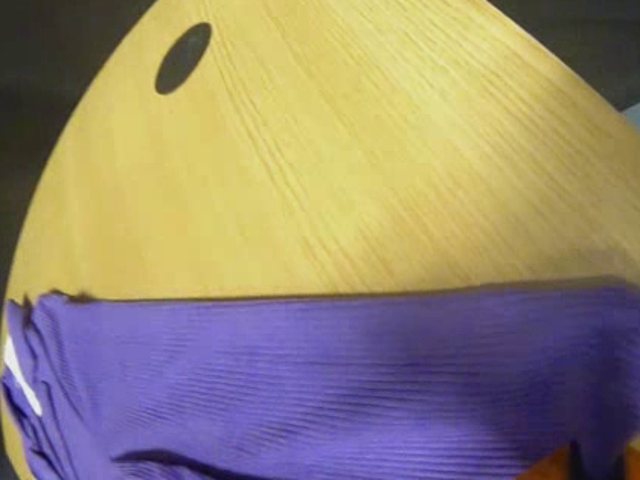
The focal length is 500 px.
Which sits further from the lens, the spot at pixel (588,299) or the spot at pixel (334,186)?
spot at pixel (334,186)

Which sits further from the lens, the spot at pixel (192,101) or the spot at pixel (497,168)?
spot at pixel (192,101)

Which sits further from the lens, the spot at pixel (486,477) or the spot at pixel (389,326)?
spot at pixel (389,326)

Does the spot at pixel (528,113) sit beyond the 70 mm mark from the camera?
yes

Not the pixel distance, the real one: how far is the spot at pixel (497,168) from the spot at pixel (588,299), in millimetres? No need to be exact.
57

